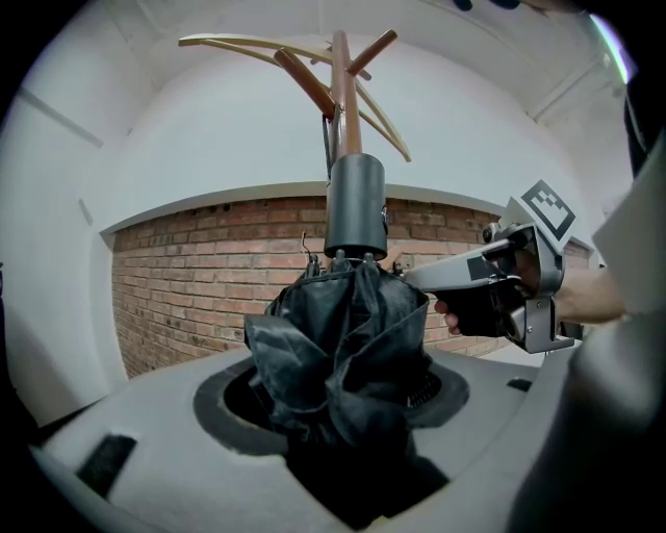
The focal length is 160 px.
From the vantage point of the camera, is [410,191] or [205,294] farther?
[205,294]

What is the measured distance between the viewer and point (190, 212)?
56.6 cm

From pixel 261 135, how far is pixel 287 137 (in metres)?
0.11

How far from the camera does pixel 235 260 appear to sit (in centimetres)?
55.8

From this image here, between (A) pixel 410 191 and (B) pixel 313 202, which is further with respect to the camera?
(B) pixel 313 202

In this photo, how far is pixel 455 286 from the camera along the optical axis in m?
0.12

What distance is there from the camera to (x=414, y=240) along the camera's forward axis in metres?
0.57

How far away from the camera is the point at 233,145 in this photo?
44.0cm

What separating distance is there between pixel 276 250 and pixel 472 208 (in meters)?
0.83

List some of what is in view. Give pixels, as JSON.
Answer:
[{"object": "umbrella", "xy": [338, 344]}, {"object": "rigid handle", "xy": [355, 203]}]

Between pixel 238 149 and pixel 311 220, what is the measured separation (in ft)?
1.26

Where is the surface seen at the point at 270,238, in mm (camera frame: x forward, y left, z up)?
(563, 239, 101)

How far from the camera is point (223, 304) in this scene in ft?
1.80

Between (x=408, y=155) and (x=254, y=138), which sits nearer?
(x=408, y=155)

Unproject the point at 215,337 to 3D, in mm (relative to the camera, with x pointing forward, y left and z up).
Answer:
(540, 499, -307)

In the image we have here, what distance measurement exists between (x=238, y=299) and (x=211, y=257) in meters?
0.21

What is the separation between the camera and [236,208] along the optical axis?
56.8cm

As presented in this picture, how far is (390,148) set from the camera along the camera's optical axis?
0.44m
